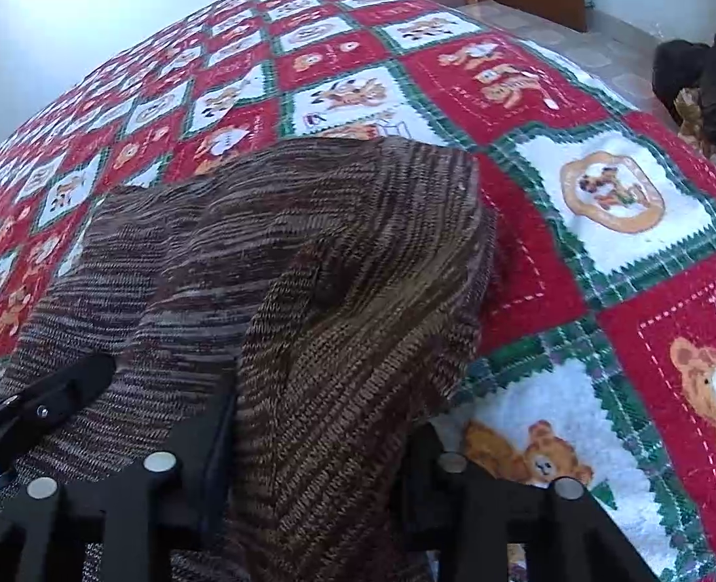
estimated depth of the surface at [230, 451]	0.087m
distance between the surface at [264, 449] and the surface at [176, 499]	0.026m
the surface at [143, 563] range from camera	0.046m
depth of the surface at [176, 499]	0.065m
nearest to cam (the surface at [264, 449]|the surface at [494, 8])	the surface at [264, 449]
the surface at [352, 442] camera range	0.085m
